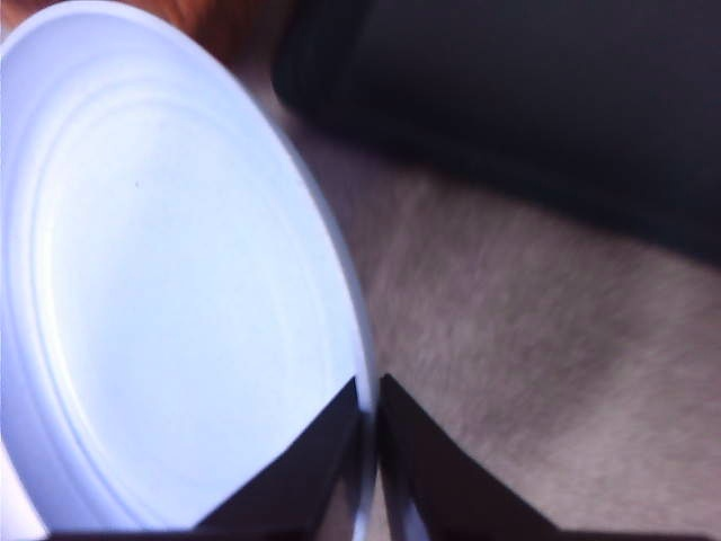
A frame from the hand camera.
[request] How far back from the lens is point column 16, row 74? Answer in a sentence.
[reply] Point column 16, row 74 sits about 160 millimetres away.
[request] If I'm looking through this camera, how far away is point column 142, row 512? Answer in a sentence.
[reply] It's about 180 millimetres away.
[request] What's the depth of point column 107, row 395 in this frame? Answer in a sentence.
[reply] The depth is 195 millimetres.
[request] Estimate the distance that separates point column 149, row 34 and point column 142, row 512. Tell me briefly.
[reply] Estimated: 156 millimetres.
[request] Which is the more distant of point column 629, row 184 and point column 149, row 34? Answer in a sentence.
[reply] It would be point column 629, row 184.
